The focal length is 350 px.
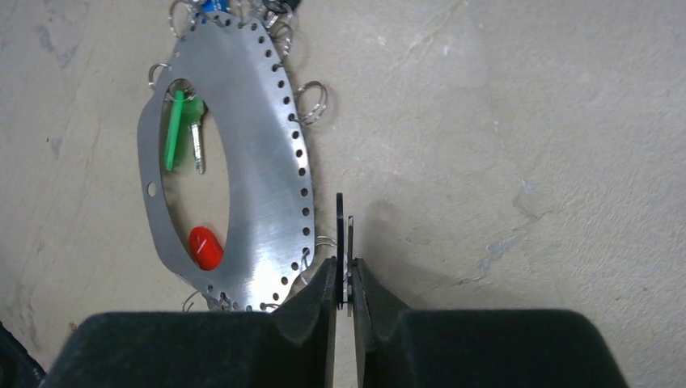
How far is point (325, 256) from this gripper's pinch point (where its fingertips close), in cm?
2.8

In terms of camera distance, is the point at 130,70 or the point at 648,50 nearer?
the point at 648,50

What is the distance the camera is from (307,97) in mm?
181

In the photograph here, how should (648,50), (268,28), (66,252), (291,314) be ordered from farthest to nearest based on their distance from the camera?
(66,252) → (268,28) → (648,50) → (291,314)

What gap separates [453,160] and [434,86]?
0.03m

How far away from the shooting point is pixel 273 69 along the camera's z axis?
188 millimetres

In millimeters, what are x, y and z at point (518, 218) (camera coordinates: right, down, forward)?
(66, 8, 137)

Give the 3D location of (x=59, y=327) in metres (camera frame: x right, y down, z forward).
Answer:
(-0.231, 0.103, 0.277)

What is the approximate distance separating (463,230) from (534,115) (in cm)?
5.3

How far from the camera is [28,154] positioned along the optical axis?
0.30 metres

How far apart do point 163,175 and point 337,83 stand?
5.01 inches

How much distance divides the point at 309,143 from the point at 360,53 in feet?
0.16

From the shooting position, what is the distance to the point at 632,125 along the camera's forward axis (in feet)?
0.40

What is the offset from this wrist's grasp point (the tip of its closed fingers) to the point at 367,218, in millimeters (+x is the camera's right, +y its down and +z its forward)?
(10, -17, 16)

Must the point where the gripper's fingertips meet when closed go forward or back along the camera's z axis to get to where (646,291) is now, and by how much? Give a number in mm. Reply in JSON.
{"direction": "back", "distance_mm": 29}

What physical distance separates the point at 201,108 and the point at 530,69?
0.575 feet

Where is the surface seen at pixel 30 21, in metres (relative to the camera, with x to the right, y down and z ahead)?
(-0.280, -0.155, 0.305)

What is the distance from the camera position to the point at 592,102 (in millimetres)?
127

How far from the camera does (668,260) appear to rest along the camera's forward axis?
0.12 metres

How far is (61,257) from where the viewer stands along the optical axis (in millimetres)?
277

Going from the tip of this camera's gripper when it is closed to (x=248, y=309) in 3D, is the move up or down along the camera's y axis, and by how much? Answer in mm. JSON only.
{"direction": "down", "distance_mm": 33}

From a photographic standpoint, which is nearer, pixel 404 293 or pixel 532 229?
pixel 532 229

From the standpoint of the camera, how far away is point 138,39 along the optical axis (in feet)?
0.79

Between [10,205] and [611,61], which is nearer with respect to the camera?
[611,61]

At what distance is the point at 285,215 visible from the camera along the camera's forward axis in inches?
7.08

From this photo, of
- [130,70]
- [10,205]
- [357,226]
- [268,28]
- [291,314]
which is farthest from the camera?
[10,205]

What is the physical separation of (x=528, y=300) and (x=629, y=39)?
0.332ft
